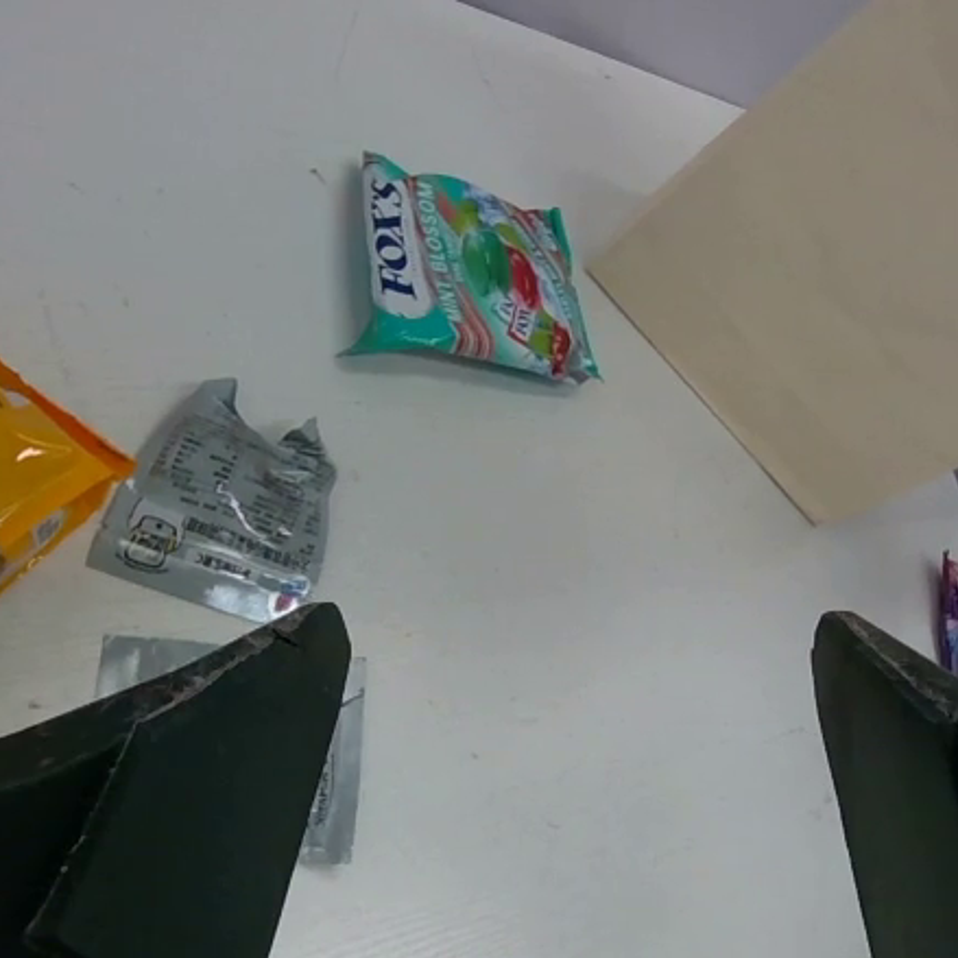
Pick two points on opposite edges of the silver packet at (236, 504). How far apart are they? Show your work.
Physical size ~ 8.7 cm
Opposite edges: (136, 461), (326, 544)
Size in pixels = sqrt((326 - 136)**2 + (544 - 461)**2) = 207 px
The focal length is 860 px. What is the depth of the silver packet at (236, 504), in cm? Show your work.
Distance = focal length * physical size / size in pixels = 860 * 8.7 / 207 = 36.1 cm
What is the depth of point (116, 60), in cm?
42.1
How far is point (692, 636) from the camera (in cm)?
54.0
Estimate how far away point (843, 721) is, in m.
0.13
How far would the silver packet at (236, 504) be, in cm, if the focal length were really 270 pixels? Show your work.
Distance = focal length * physical size / size in pixels = 270 * 8.7 / 207 = 11.3 cm
